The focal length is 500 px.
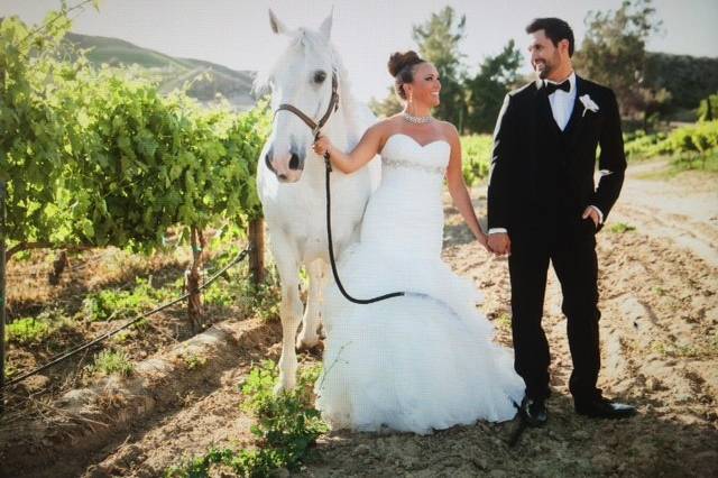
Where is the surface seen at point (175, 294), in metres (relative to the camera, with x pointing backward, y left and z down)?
(-6.02, 2.19, 0.66)

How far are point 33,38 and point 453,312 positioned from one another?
317 cm

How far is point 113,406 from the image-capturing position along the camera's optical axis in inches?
142

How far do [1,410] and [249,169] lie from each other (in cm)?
349

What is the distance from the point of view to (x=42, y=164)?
333 cm

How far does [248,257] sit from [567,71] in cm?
491

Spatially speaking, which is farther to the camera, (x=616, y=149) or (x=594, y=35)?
(x=594, y=35)

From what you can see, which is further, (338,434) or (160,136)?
(160,136)

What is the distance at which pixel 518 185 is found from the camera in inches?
122

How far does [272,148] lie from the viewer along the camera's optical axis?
113 inches

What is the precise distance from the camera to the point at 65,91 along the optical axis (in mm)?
3484

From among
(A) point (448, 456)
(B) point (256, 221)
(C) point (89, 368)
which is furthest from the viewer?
(B) point (256, 221)

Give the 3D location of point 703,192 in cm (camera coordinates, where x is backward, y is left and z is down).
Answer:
(-1312, -898, -121)

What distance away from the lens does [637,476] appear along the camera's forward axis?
2.48 m

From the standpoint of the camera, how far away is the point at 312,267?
4871 millimetres

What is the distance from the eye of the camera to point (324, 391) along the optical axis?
3.19m

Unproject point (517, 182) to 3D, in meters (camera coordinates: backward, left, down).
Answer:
(-3.09, -0.97, -0.35)

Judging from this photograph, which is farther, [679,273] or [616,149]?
[679,273]

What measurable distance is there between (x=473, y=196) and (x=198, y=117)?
13410mm

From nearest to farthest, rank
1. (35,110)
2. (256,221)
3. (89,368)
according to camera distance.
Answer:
(35,110), (89,368), (256,221)

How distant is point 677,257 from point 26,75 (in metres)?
7.19

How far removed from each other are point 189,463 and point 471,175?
13.9 meters

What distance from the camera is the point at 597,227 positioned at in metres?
3.00
